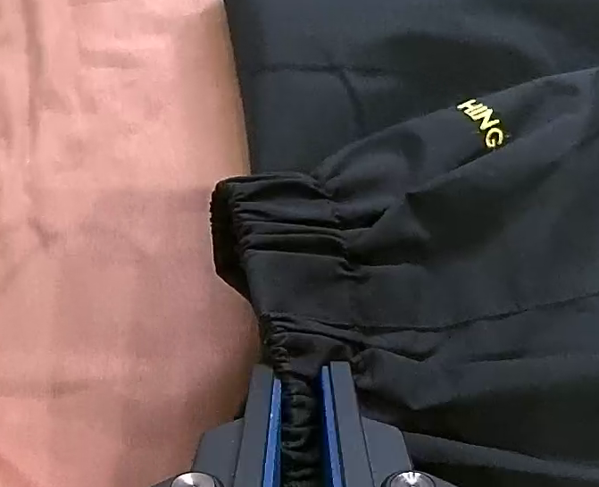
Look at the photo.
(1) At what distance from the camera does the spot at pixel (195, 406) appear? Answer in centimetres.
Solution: 16.8 centimetres
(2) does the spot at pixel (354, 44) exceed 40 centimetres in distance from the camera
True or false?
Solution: false
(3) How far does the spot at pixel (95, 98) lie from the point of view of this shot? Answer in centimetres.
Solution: 22.0 centimetres
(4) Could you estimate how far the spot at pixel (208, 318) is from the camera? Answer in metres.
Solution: 0.179 metres
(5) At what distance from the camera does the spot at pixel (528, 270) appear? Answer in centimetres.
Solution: 14.7 centimetres
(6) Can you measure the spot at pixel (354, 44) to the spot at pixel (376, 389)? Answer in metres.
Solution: 0.119 metres
